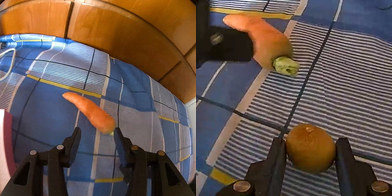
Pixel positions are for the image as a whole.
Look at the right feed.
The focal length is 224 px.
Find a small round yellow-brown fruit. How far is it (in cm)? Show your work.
Position in the image: (311, 148)
Edge pixels: (291, 129), (329, 167)
Apparent span = sqrt((329 - 291)**2 + (167 - 129)**2) = 54 px
Physical span ~ 2.8 cm
Distance from the camera = focal length * physical span / apparent span = 224 * 2.8 / 54 = 11.6 cm
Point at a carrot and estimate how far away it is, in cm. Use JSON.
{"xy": [271, 43], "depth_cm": 16.0}
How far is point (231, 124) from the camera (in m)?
0.150
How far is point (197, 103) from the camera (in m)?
0.161
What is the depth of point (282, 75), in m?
0.173
